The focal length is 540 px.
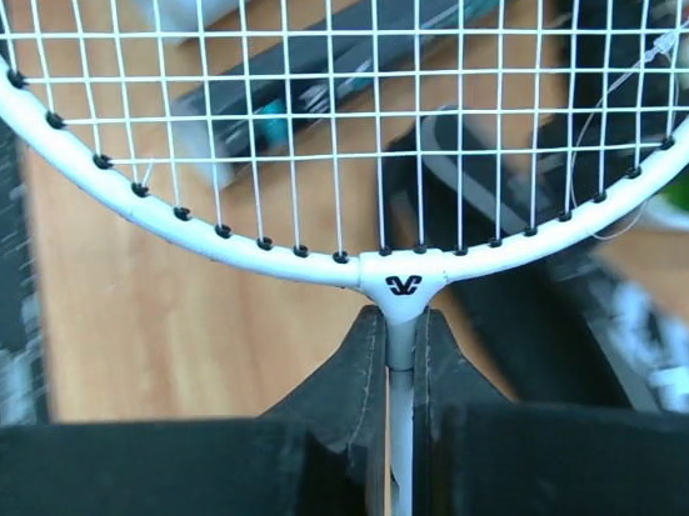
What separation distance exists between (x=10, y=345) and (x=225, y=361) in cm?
12.8

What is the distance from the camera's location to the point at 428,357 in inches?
4.17

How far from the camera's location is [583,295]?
35.7cm

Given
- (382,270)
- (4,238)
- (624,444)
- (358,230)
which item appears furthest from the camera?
(358,230)

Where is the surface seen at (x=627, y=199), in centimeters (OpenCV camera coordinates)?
(6.8, -1.4, 12.3)

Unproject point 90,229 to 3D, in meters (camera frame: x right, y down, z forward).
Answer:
(-0.170, -0.019, 0.380)

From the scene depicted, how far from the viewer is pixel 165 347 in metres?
0.38

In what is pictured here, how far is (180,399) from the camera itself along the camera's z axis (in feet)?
1.22

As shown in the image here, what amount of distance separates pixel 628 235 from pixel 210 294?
1.357 ft

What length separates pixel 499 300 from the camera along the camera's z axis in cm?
39.9

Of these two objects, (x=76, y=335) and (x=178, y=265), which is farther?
(x=178, y=265)

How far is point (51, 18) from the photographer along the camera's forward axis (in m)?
0.41

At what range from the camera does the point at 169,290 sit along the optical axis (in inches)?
15.20

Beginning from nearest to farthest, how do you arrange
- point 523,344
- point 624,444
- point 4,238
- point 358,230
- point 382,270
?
point 624,444 < point 382,270 < point 4,238 < point 523,344 < point 358,230

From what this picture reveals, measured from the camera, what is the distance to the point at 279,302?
406 millimetres

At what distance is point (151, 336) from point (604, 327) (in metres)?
0.31

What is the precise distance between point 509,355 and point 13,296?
1.109 ft

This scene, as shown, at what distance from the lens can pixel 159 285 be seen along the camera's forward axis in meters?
0.39

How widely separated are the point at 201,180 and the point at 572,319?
0.946 ft

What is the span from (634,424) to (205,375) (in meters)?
0.37

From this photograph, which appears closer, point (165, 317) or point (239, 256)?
point (239, 256)

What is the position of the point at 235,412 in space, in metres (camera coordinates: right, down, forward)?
(-0.074, 0.107, 0.380)
